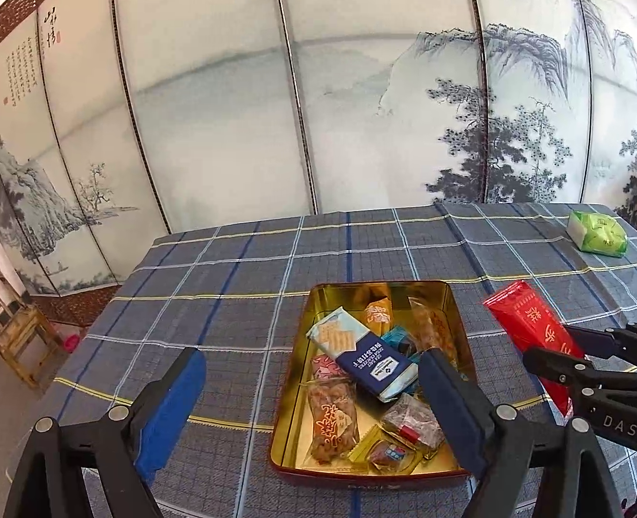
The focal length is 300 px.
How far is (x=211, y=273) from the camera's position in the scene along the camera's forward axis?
0.532 m

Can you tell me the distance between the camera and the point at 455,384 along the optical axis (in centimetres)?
8.4

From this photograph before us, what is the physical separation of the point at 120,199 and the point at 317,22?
858mm

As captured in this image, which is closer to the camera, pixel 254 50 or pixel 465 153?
pixel 254 50

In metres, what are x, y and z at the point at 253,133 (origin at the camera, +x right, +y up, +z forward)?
(-0.171, 0.337, 0.729)

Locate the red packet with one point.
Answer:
(523, 324)

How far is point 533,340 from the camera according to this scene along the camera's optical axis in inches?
6.16

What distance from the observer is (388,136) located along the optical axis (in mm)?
710

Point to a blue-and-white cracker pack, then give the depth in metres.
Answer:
[364,352], 0.288 metres

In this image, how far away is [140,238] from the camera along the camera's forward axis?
37.80 inches

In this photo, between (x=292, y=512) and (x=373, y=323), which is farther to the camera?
(x=373, y=323)

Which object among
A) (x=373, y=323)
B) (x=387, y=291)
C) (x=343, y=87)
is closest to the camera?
(x=373, y=323)

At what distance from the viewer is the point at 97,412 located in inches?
10.83

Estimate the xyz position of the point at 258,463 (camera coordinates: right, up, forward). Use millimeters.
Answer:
(-56, -194, 230)

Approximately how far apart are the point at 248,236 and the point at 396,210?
339 mm

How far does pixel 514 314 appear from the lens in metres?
0.169

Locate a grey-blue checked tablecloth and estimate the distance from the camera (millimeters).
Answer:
(227, 280), 507 millimeters

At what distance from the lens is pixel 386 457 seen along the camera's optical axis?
0.200m

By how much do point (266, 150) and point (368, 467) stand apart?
746 millimetres

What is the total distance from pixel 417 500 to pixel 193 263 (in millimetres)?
560

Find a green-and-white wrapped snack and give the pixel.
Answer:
[597, 232]

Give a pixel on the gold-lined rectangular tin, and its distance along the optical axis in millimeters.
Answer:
[456, 325], 299 millimeters
